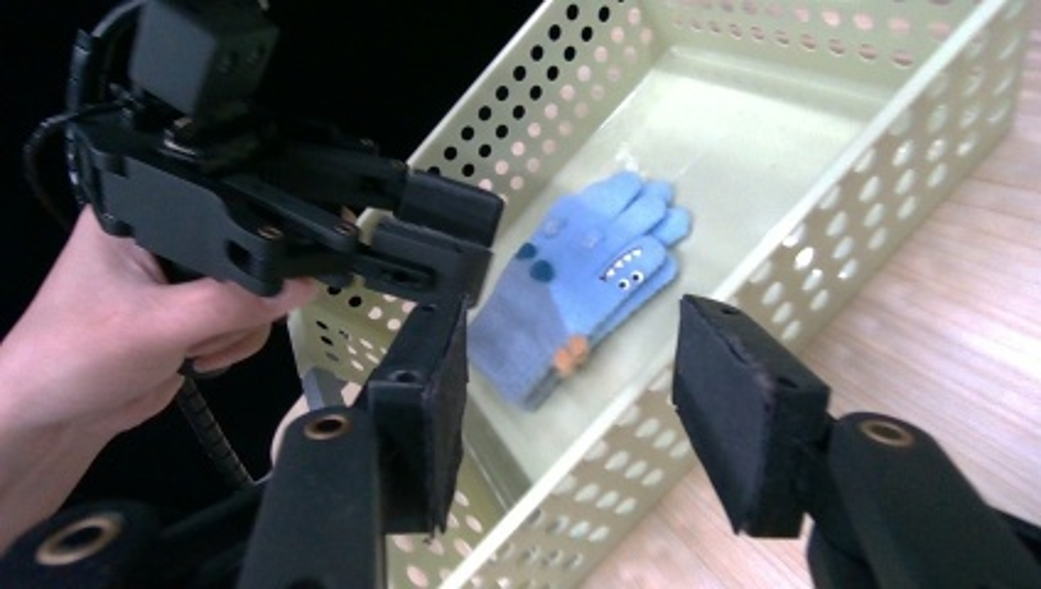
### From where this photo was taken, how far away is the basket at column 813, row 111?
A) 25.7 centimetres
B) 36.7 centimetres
A

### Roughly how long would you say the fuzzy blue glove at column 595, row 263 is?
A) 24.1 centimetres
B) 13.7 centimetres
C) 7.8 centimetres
B

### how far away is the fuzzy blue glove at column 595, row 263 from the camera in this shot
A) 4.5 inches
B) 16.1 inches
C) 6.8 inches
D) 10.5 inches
D

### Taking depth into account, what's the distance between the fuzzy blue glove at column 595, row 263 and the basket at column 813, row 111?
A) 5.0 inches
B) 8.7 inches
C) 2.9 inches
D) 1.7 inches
A

